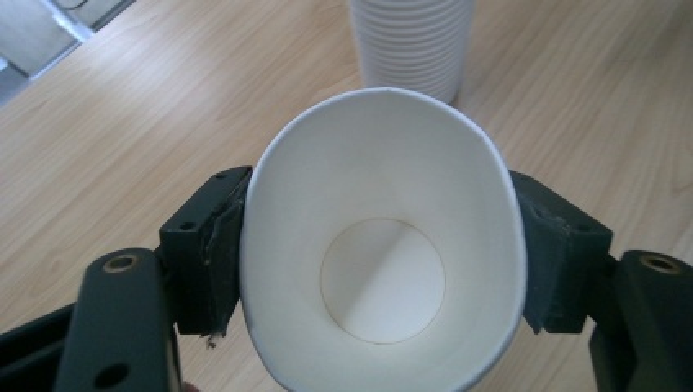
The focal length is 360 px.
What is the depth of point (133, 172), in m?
0.277
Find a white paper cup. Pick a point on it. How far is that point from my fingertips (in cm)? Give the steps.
Where the fingertips would meet: at (378, 202), depth ~ 11.2 cm
White paper cup: at (383, 260), depth ~ 12.9 cm
Forward = object depth - fingertip depth = 12.9 - 11.2 = 1.7 cm
Right of the fingertips ~ 0.3 cm
Down from the fingertips ~ 2.1 cm
Straight-line distance = sqrt(forward**2 + right**2 + down**2) = sqrt(1.7**2 + 0.3**2 + 2.1**2) = 2.7 cm
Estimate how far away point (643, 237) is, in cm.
19.5
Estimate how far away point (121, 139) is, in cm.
29.4
